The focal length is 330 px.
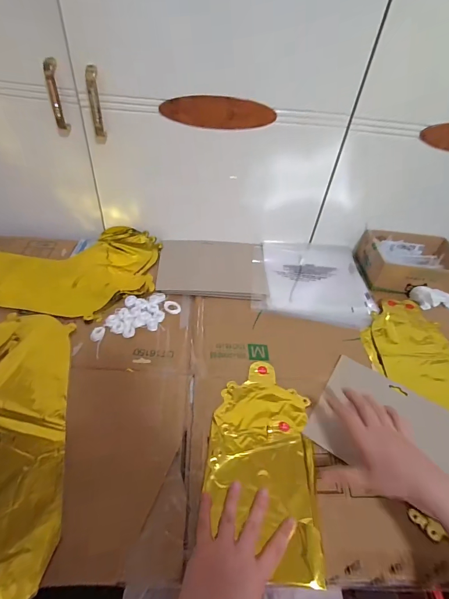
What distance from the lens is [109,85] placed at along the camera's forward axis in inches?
22.66

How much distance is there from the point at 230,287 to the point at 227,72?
17.38 inches

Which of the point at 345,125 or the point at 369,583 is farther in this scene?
the point at 345,125

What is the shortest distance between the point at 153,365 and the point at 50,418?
0.154 meters

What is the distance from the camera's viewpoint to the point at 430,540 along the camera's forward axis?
396 millimetres

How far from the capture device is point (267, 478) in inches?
16.74

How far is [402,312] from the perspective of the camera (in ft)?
2.148

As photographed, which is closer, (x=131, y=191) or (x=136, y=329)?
(x=136, y=329)

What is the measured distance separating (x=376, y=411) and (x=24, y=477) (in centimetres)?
44.2

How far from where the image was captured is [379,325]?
0.618 m

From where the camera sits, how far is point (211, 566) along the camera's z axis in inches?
13.89

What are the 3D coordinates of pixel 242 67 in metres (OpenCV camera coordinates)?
(0.035, -0.440, 0.633)

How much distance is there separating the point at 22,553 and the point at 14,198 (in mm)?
743

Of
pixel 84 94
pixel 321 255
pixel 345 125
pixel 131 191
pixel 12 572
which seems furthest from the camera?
pixel 321 255

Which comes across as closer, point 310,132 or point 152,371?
point 152,371

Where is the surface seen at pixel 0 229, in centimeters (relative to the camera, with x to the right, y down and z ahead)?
(-57.3, -18.0, 85.5)

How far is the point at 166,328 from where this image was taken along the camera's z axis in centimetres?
57.6

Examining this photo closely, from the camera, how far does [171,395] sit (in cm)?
48.9

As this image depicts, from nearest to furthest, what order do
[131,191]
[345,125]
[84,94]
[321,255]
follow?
[84,94] → [345,125] → [131,191] → [321,255]

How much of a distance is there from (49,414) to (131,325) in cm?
17.8

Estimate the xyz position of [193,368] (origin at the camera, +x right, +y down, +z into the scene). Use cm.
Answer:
(-4.9, 10.9, 52.3)

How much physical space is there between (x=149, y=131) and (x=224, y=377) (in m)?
0.487

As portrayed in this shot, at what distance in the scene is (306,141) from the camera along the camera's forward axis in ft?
2.169
